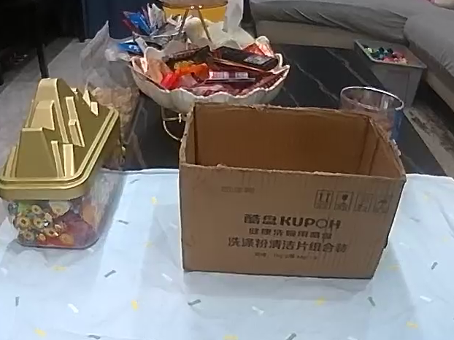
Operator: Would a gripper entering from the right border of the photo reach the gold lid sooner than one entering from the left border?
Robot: no
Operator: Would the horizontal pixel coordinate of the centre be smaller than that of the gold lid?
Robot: no
